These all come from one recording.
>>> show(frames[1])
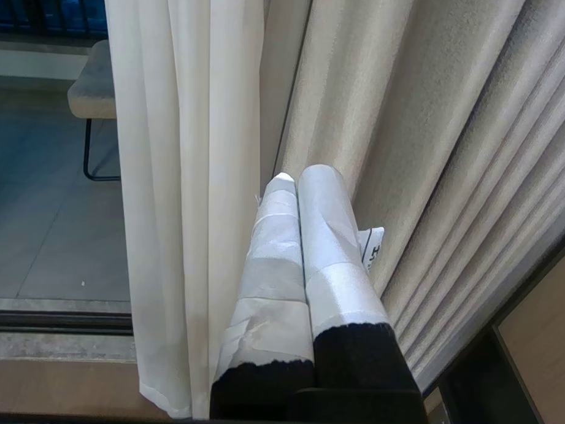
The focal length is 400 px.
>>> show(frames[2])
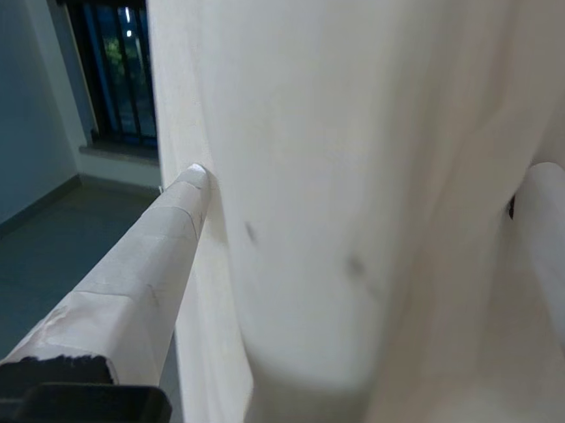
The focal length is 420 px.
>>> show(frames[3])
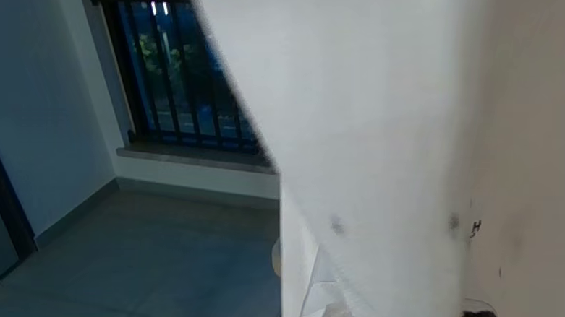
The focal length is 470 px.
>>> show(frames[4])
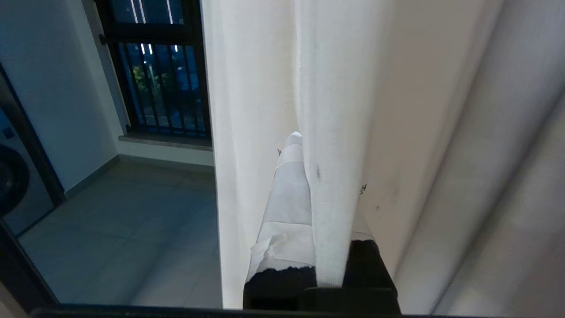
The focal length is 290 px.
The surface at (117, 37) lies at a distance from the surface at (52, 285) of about 1.67m.
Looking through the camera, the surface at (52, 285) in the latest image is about 1.50m away.
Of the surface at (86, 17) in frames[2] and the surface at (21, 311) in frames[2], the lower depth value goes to the surface at (21, 311) in frames[2].
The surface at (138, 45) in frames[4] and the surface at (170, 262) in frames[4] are 1.55m apart.
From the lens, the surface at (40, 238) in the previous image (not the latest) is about 2.31m away.
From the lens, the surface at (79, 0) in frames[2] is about 2.10m away.
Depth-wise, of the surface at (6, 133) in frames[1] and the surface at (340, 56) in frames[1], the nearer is the surface at (340, 56) in frames[1].
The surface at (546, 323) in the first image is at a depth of 0.61m.
